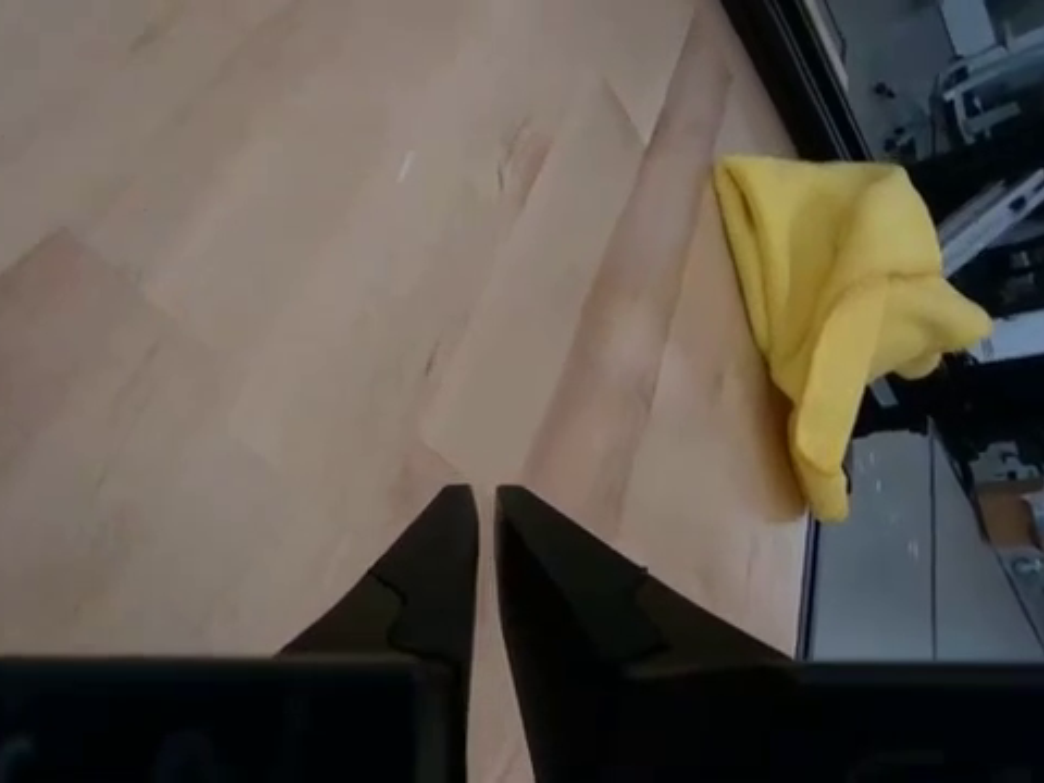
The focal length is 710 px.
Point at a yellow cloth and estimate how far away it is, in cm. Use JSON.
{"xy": [860, 314], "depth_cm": 32.6}
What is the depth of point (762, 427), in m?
0.340
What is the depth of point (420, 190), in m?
0.201
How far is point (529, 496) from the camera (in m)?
0.100
